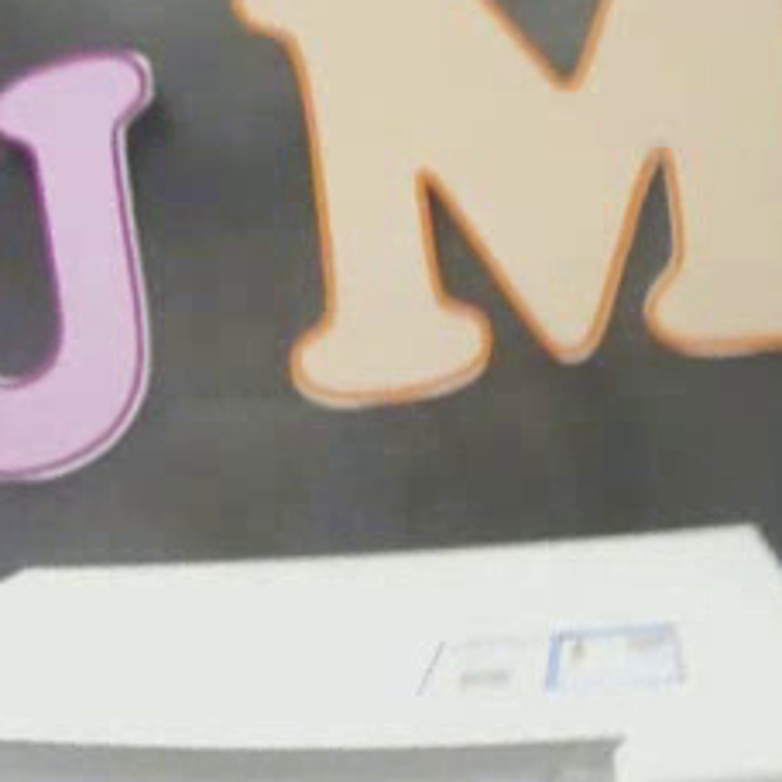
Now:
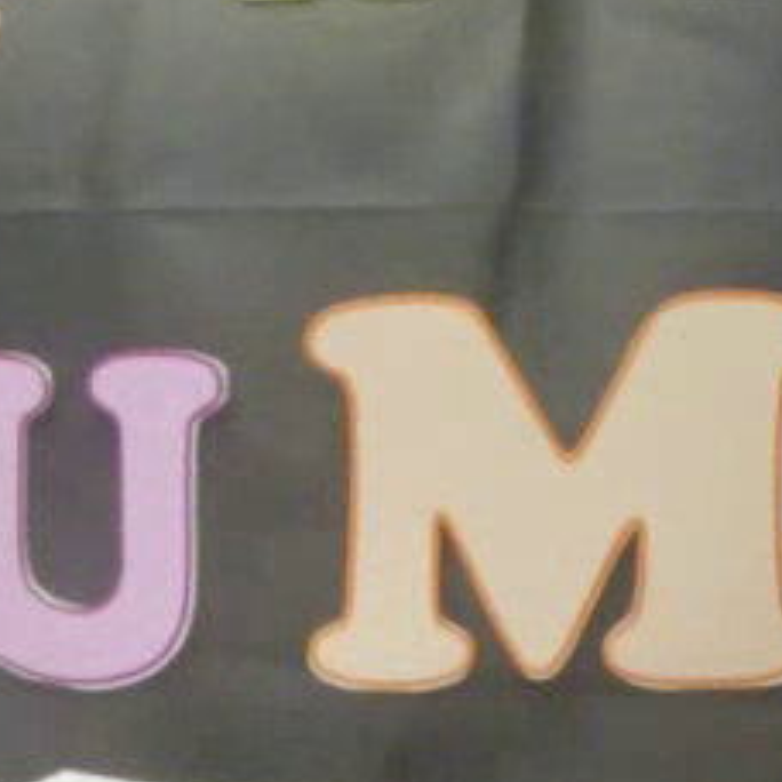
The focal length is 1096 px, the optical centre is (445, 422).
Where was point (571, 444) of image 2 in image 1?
[566, 69]
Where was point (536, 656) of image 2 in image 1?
[567, 330]
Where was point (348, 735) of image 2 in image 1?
[357, 463]
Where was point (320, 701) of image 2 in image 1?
[316, 427]
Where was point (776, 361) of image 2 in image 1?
out of view
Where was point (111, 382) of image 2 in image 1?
[19, 106]
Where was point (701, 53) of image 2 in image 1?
out of view
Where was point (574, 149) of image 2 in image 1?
out of view
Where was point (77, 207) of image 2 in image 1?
out of view
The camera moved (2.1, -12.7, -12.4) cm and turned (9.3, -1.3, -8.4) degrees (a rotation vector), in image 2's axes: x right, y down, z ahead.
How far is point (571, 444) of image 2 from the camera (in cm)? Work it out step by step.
Match in image 1: (566, 69)
Lens distortion: too large to triangulate
Depth by eye ≈ 74.7 cm
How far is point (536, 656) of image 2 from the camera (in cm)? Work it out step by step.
Match in image 1: (567, 330)
Lens distortion: too large to triangulate
Depth by eye ≈ 72.8 cm
